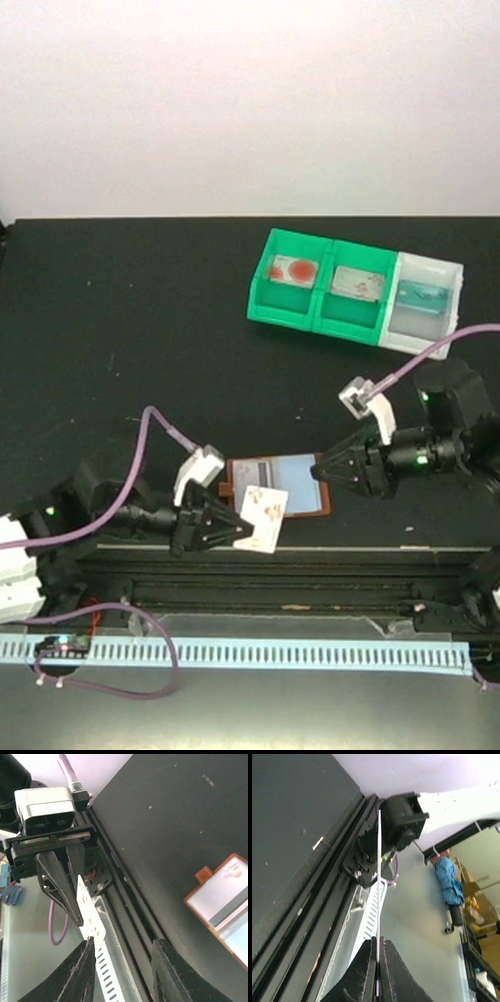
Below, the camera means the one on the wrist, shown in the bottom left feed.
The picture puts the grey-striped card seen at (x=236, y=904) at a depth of ten inches.
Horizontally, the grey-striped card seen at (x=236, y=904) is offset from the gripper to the right.
